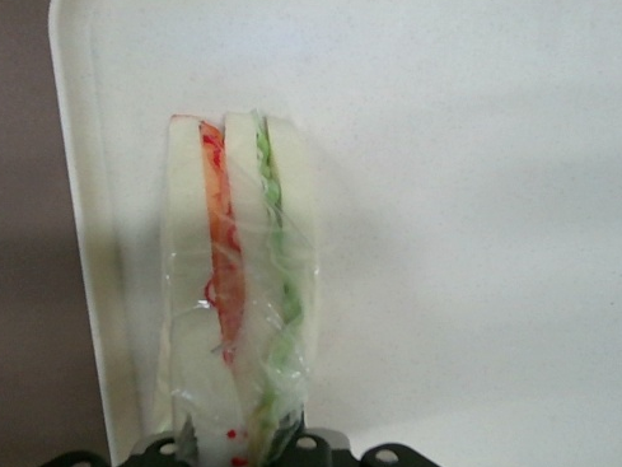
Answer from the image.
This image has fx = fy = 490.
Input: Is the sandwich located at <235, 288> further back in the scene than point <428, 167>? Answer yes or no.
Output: no
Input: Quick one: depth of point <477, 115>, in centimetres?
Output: roughly 20.1 cm
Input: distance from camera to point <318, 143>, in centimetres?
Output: roughly 20.0 cm
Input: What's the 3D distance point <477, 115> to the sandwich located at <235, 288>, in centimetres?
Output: roughly 12.8 cm
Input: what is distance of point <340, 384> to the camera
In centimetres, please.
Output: roughly 22.0 cm
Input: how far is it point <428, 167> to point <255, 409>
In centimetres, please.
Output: roughly 12.7 cm
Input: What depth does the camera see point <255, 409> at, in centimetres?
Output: roughly 11.7 cm
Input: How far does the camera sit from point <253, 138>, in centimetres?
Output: roughly 17.6 cm
